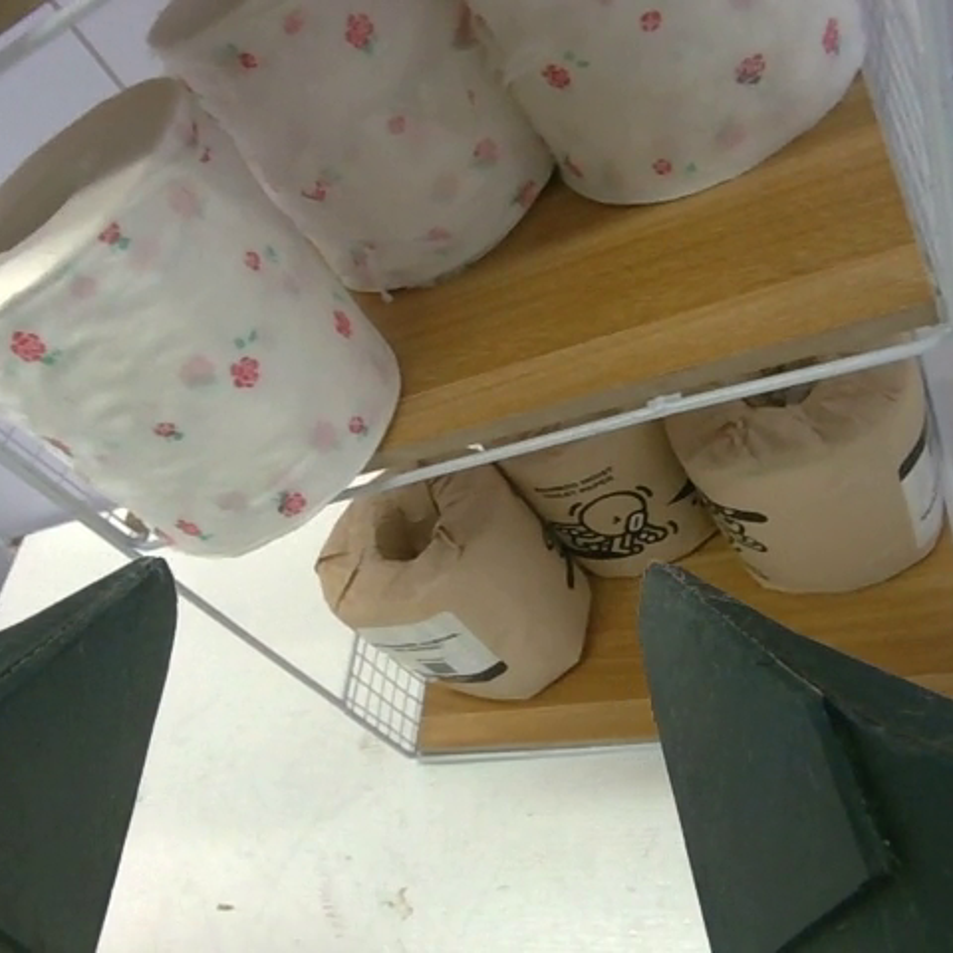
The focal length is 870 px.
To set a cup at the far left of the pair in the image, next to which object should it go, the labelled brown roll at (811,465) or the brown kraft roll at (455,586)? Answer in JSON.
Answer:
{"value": "the brown kraft roll"}
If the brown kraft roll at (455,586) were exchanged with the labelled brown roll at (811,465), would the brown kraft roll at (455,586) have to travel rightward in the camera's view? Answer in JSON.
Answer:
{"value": "yes"}
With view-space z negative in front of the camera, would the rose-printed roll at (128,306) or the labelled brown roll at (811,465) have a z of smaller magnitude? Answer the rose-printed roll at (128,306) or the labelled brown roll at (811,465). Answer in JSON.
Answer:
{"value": "the rose-printed roll"}
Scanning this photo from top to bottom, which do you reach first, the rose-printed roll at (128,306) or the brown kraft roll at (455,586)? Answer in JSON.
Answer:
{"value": "the rose-printed roll"}
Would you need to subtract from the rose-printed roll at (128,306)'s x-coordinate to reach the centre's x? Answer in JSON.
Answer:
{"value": "no"}
